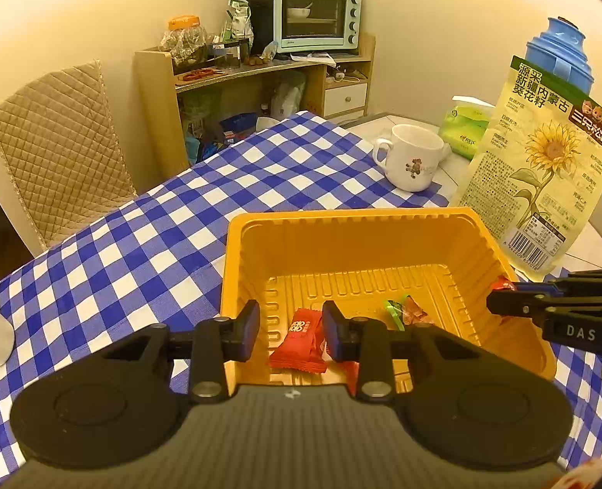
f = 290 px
What's the depth of the orange plastic tray at (338, 218) in this frame? Roughly is fine.
Answer:
Around 28 centimeters.
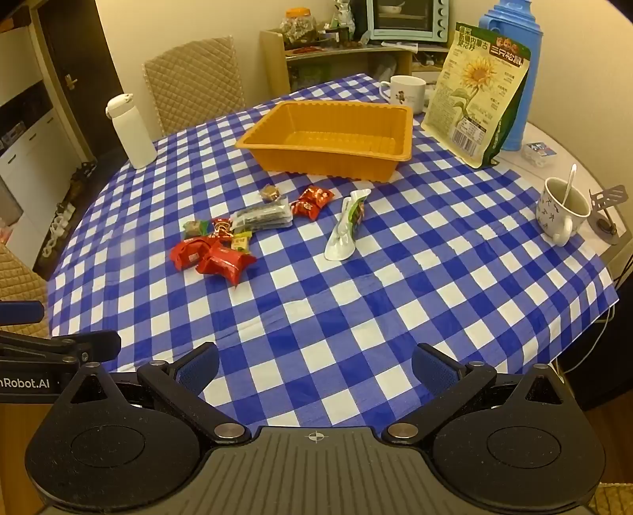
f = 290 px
What's the depth of the white pouch at (344, 226) in this frame? Roughly is fine.
Answer:
Around 37 centimeters.
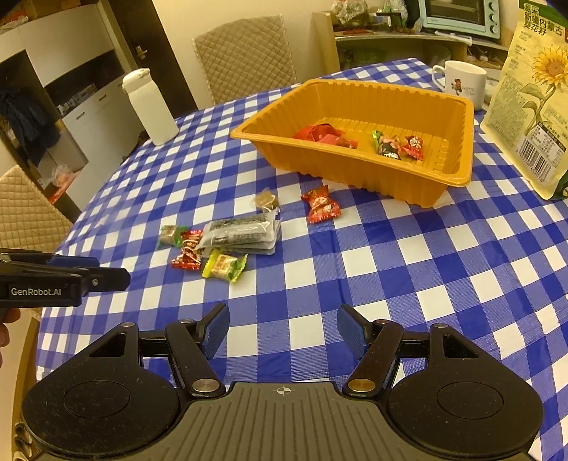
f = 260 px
What's the depth of the grey sesame bar pack at (241, 232) in this frame? Roughly is fine.
Answer:
Around 26 centimeters.
